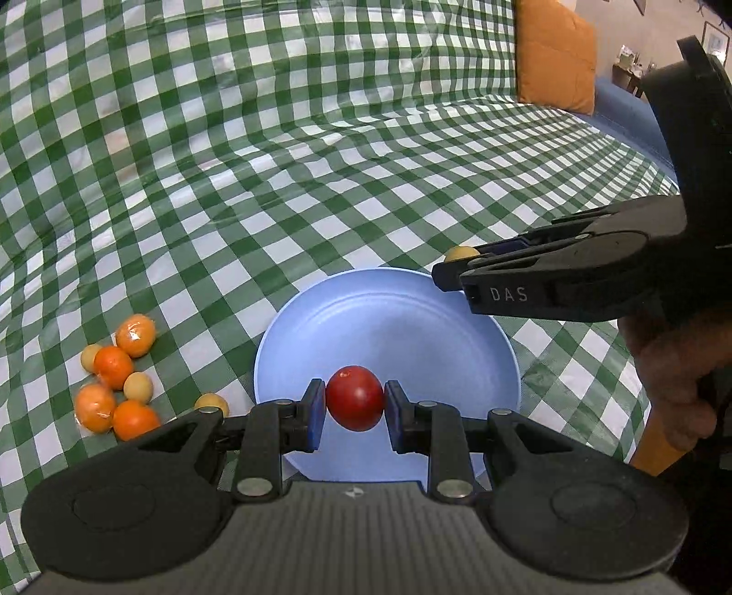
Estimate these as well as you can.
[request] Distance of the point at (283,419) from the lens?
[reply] 10.2cm.
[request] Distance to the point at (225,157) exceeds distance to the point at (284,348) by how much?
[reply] 19.6cm.
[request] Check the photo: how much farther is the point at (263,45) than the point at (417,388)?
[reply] 14.9cm.
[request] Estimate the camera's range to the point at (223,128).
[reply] 45.3cm.
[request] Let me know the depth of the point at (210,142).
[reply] 45.3cm.
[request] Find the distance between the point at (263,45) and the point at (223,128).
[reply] 15.2cm.
